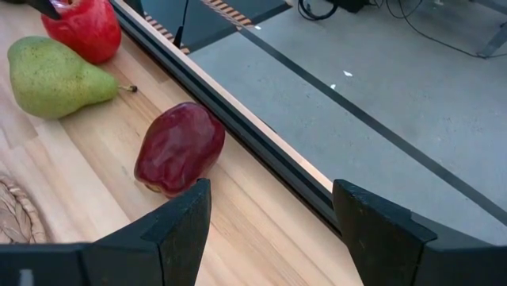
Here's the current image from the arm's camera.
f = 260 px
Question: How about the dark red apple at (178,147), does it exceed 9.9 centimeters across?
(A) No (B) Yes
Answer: (A)

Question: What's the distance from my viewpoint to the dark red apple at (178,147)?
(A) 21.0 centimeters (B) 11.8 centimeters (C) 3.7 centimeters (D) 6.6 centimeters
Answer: (A)

